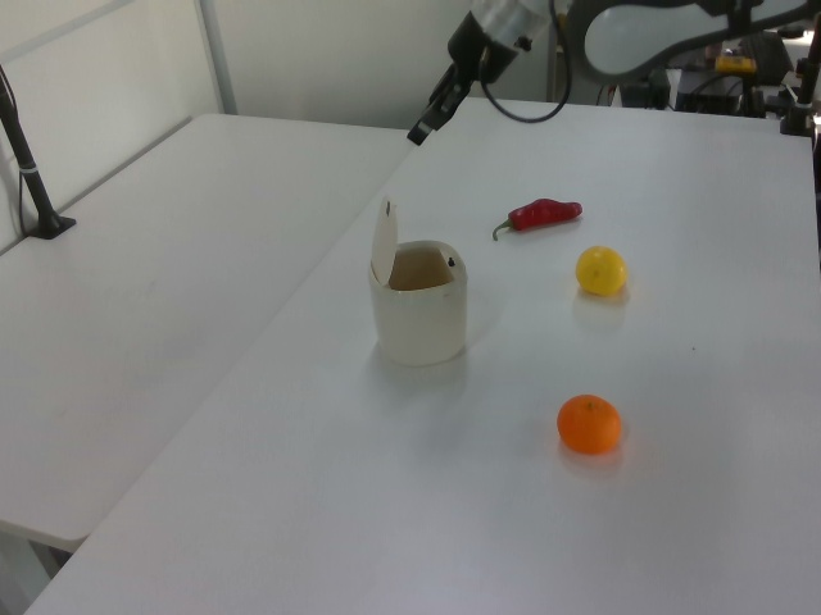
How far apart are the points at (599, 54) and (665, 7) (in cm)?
7.2
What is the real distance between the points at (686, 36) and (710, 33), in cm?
2.2
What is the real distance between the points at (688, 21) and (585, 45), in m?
0.097
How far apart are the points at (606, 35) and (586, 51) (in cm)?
2.5
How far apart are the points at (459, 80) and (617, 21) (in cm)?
21.8
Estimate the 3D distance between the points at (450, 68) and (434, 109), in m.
0.071
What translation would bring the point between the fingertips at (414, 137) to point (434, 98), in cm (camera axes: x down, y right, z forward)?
-3.6, 2.3, -6.0
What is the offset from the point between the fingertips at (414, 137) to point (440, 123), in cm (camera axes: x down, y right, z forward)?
-0.2, 3.1, -7.1
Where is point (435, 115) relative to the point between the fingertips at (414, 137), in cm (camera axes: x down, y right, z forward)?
-0.9, 2.4, -8.1
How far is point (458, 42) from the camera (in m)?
0.900
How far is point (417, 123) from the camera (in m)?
0.997
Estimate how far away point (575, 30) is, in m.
0.773
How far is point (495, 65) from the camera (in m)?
0.900
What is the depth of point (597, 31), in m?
0.756
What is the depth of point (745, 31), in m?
0.750
